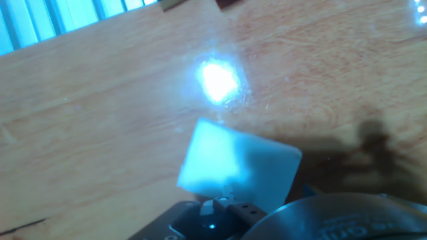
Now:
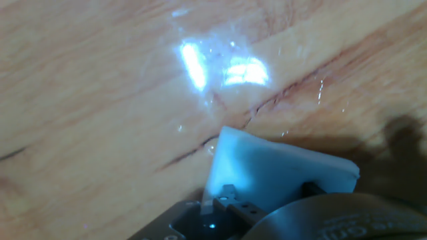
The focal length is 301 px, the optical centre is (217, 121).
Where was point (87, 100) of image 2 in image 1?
[98, 189]
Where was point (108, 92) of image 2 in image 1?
[115, 184]
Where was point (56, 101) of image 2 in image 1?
[74, 187]
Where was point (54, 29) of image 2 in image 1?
[79, 133]
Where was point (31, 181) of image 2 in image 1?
out of view
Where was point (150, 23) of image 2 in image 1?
[153, 136]
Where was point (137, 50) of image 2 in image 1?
[141, 155]
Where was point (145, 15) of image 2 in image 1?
[150, 130]
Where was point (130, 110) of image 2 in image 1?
[130, 200]
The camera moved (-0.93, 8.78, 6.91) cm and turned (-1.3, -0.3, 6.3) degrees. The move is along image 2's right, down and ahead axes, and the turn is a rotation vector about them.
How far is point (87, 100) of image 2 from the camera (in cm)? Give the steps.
Match in image 1: (98, 189)
Lens distortion: small
Without the rotation = (98, 189) rotated by (1.3, 0.3, -6.3) degrees = (108, 194)
Shift in y = 194 - 100 = 94 px
Pixels from centre = 194 - 121 = 73 px
Depth = (focal length · move down - pixels from centre · move ahead) / shift = (301 · 8.78 - 73 · 6.91) / 94 = (2642.78 - 504.43) / 94 = 2138.35 / 94 = 22.7 cm
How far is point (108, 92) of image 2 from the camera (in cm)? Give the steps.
Match in image 1: (115, 184)
Lens distortion: small
Without the rotation = (115, 184) rotated by (1.3, 0.3, -6.3) degrees = (124, 187)
Shift in y = 187 - 92 = 95 px
Pixels from centre = 187 - 121 = 66 px
Depth = (focal length · move down - pixels from centre · move ahead) / shift = (301 · 8.78 - 66 · 6.91) / 95 = (2642.78 - 456.06) / 95 = 2186.72 / 95 = 23.0 cm
